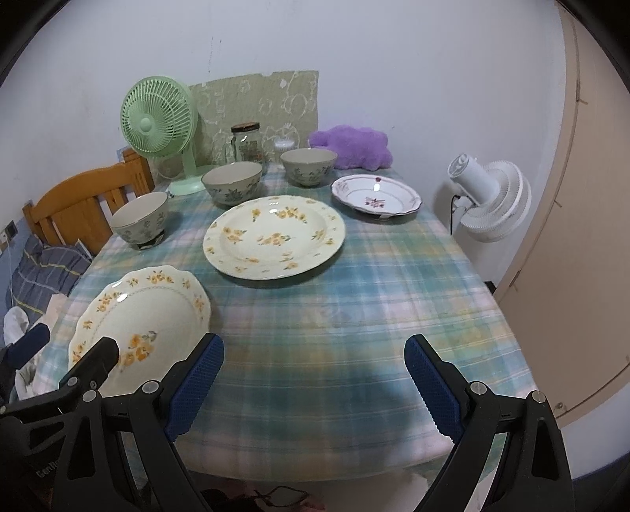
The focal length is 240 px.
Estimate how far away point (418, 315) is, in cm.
26.2
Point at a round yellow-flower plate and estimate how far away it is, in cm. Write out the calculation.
Location: (274, 236)
Edge pixels: (202, 246), (346, 229)
Size in the image = sqrt((346 - 202)**2 + (246 - 229)**2) = 145 px
Real size ~ 20.2 cm
Distance = focal length * real size / size in the image = 240 * 20.2 / 145 = 33.4 cm
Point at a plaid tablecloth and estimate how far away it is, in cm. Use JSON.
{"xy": [354, 299], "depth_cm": 28.3}
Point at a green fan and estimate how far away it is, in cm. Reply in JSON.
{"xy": [158, 118], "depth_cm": 35.2}
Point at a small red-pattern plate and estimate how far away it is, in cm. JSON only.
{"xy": [376, 197], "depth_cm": 47.0}
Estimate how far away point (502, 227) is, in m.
0.509
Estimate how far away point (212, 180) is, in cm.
44.2
